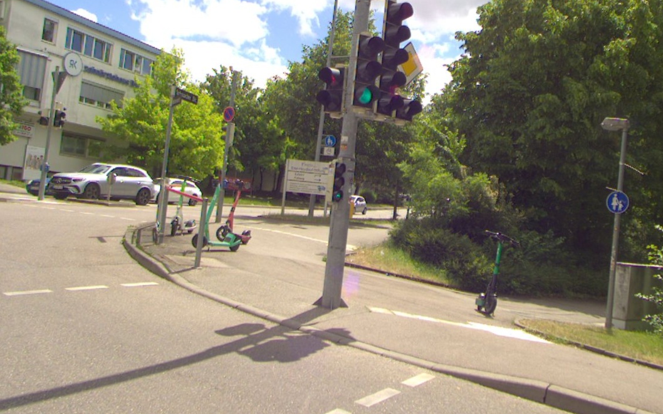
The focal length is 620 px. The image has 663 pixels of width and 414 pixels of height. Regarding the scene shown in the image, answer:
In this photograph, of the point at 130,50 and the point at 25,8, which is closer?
the point at 25,8

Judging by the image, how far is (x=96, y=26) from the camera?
41.6 metres

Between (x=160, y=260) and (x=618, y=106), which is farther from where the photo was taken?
(x=618, y=106)

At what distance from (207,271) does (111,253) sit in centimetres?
214

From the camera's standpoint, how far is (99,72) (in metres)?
42.4

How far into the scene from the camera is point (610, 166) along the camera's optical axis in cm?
2008

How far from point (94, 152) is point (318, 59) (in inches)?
937

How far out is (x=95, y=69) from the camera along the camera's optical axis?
42.2 m

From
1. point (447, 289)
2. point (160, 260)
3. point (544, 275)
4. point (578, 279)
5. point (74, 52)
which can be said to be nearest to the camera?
point (160, 260)

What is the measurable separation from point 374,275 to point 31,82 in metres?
31.5

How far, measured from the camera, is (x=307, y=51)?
2458 cm

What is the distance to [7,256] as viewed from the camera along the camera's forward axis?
8856 millimetres

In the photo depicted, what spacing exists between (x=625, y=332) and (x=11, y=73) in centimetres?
2990

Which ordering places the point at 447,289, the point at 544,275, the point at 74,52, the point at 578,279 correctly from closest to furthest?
the point at 447,289 < the point at 544,275 < the point at 578,279 < the point at 74,52

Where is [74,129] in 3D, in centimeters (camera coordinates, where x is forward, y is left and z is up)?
(4261, 1729, 505)

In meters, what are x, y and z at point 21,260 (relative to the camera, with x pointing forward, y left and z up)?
(8.63, 4.18, -0.69)

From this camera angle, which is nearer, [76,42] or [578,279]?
[578,279]

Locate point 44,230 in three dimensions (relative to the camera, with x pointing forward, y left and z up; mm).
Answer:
(12154, 5471, -423)

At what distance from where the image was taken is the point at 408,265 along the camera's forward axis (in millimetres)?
15745

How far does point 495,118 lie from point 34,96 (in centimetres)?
2932

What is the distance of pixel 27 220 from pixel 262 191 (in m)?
49.6

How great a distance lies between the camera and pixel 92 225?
1404 cm

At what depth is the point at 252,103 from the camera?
5366 centimetres
